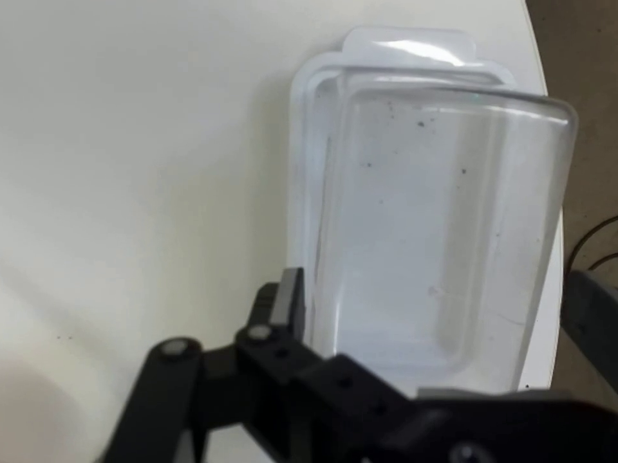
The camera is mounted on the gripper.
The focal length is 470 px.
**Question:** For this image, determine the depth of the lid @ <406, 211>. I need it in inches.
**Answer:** 9.3 inches

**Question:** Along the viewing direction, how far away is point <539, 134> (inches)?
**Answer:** 8.4 inches

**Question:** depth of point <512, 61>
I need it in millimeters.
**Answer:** 218 millimeters

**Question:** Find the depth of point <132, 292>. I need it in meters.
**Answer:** 0.263 meters

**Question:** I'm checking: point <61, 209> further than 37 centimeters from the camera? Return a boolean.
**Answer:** false

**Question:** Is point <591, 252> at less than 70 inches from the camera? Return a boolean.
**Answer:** true

